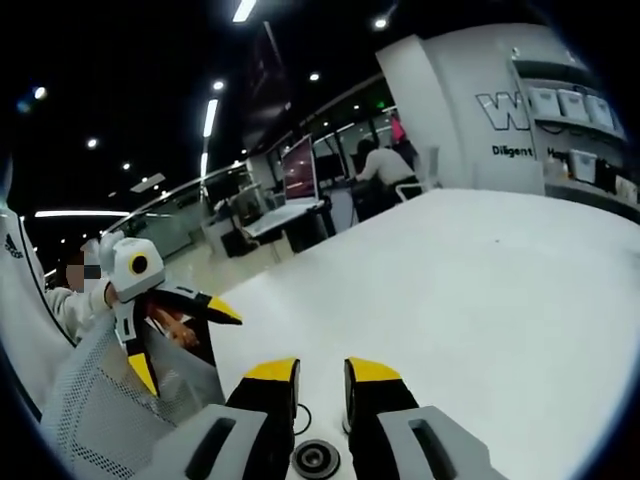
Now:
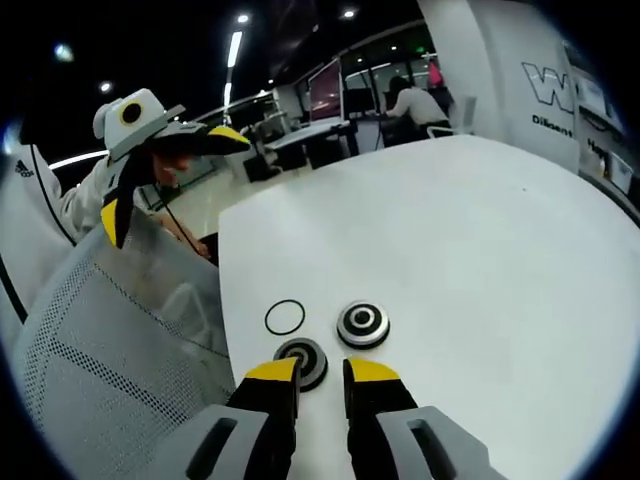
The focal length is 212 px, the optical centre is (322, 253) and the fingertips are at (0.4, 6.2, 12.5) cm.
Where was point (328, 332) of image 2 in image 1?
[336, 430]
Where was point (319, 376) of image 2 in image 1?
[333, 470]
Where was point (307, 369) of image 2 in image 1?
[321, 467]
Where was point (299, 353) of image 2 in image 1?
[315, 453]
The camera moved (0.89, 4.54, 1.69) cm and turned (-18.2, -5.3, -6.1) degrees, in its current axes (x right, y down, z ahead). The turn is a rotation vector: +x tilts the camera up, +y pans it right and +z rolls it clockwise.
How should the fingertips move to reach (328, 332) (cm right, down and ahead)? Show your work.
In image 1: (336, 430)
Lens distortion: too large to triangulate
Depth by eye ≈ 18.1 cm
Right of the camera ≈ 0.5 cm
Down from the camera ≈ 7.1 cm
Offset = (right, down, depth) - fingertips = (0.5, 7.1, 18.1) - (0.4, 6.2, 12.5) = (0.1, 0.9, 5.6) cm
Between the fingers? no
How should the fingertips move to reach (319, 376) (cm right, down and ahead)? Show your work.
In image 1: (333, 470)
Lens distortion: too large to triangulate
Depth by eye ≈ 13.6 cm
Right of the camera ≈ -0.2 cm
Down from the camera ≈ 8.9 cm
Offset = (right, down, depth) - fingertips = (-0.2, 8.9, 13.6) - (0.4, 6.2, 12.5) = (-0.6, 2.7, 1.1) cm
Between the fingers? no
